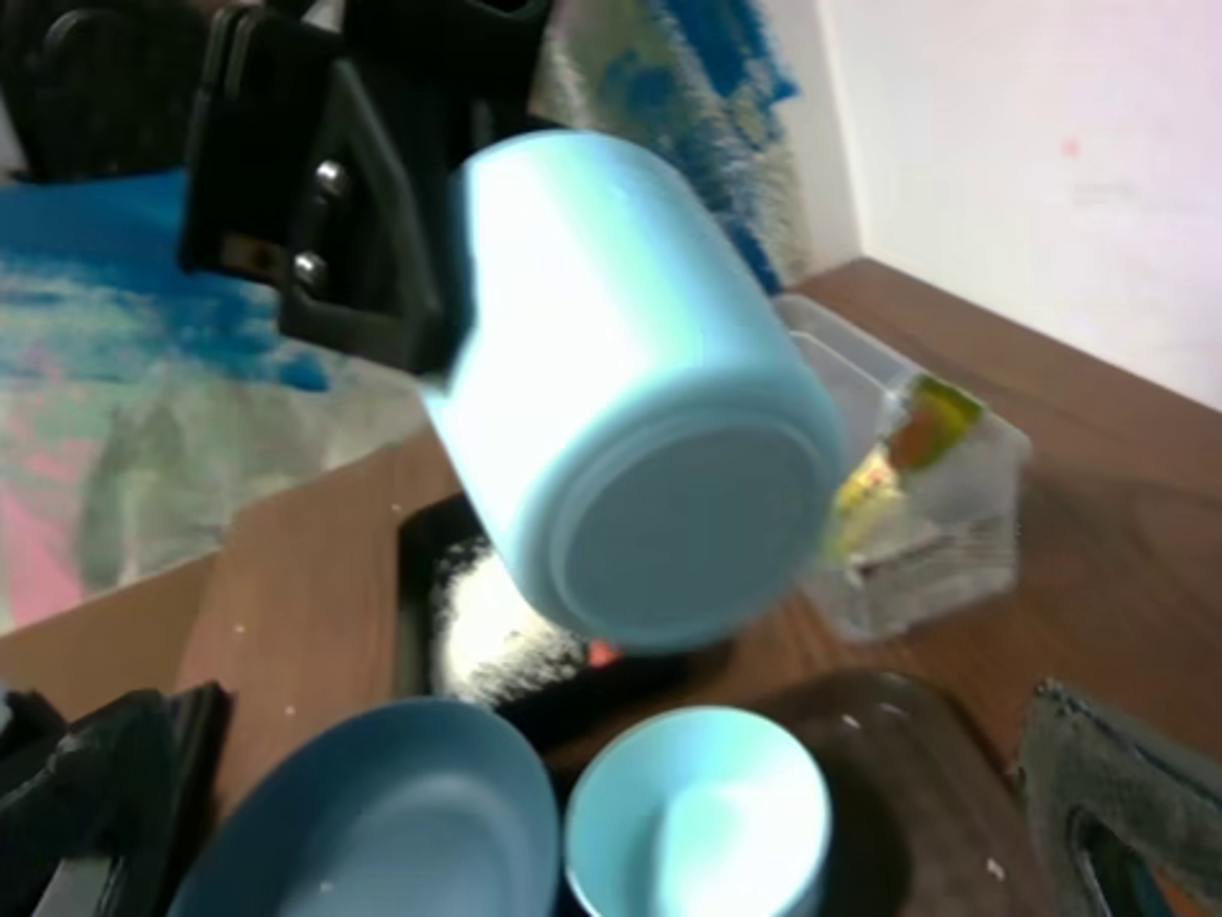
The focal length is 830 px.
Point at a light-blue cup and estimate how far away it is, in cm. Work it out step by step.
Position in the image: (698, 813)
Edge pixels: (568, 812), (828, 812)
Size in the image = 828 − 568 = 260 px
True size ≈ 12.5 cm
Depth = focal length × true size / size in the image = 830 × 12.5 / 260 = 39.9 cm
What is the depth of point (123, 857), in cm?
8.4
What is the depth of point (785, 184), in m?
0.935
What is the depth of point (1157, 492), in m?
0.511
